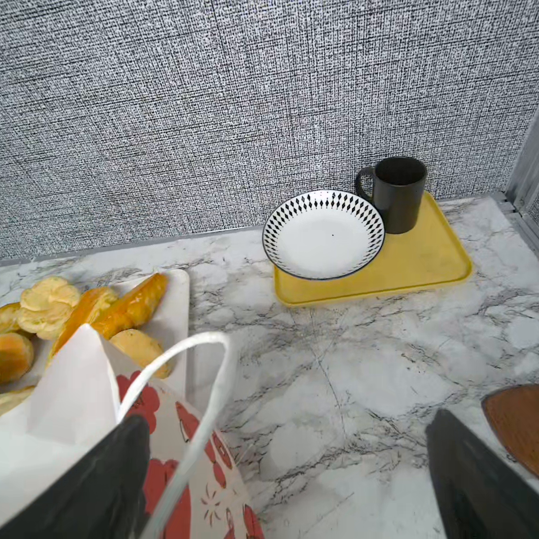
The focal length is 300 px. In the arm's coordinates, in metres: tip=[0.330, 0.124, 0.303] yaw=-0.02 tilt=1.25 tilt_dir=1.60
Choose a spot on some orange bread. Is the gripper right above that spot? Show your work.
Orange bread: at (133, 309)
Where the gripper would land: (331, 536)
Error right in the picture: about -0.276 m
Error up in the picture: about 0.246 m
Picture right, in the arm's axes = (cos(yaw), sin(yaw)) = (cos(-0.02), sin(-0.02)) = (1.000, -0.020)
Picture up, in the arm's axes = (-sin(yaw), cos(yaw)) = (0.020, 1.000)
Move = error right * picture right + error up * picture up = -0.276 * (1.000, -0.020) + 0.246 * (0.020, 1.000) = (-0.271, 0.252) m
Goal = tip + move = (0.330, 0.124) + (-0.271, 0.252) = (0.059, 0.376) m
Distance to move = sqrt((-0.271)^2 + 0.252^2) = 0.370 m
Lined up (within 0.02 m)? 0.370 >= 0.02, so no
